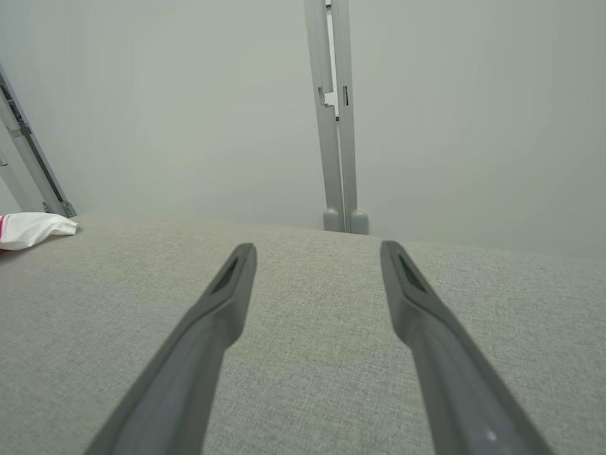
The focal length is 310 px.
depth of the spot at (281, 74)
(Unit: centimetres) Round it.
63 cm from the camera.
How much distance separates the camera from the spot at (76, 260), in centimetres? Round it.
I'd estimate 40 cm.
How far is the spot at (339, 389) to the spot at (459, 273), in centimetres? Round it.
Looks like 17 cm.
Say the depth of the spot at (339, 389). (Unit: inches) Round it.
I'd say 8 in.
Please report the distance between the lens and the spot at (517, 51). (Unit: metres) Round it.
About 0.47 m.
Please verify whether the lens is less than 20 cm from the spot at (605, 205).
nope
